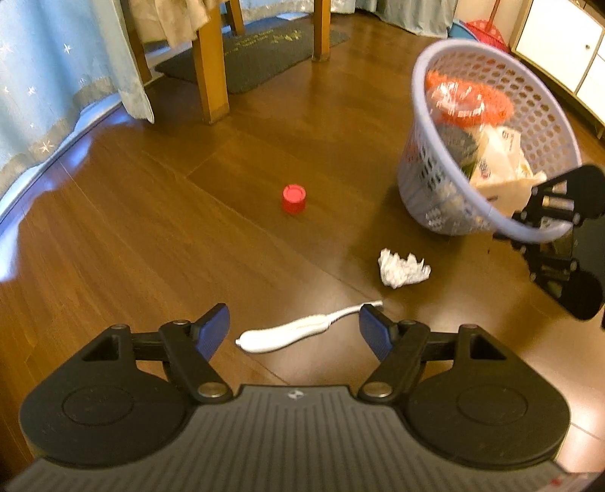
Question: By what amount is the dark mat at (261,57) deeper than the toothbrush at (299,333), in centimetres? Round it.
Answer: 36 cm

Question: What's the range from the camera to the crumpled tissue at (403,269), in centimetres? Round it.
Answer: 34 cm

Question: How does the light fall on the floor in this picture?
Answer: The shiny floor shows soft reflections, with a bluish glare near the curtain on the left.

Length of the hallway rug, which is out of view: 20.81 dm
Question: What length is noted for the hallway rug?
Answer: 20.81 dm

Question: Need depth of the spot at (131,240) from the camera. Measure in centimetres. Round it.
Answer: 37 cm

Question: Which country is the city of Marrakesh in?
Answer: Morocco

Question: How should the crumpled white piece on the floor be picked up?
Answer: Pinch it gently from both sides so that it stays in the grip.

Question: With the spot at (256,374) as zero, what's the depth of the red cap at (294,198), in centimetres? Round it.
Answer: 9 cm

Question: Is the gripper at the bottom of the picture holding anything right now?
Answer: No, its jaws are open and nothing is held between them.

